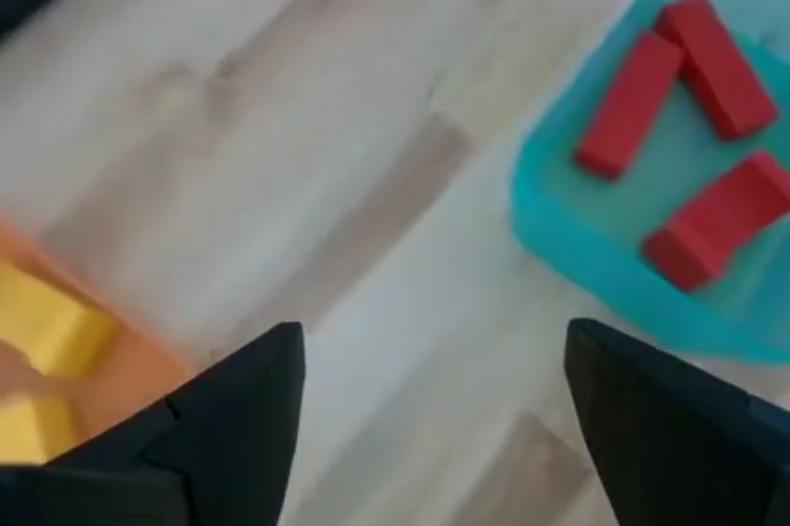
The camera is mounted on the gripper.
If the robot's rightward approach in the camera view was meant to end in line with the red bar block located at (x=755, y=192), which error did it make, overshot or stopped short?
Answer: stopped short
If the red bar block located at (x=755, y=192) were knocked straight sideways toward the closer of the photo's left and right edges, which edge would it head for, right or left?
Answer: right
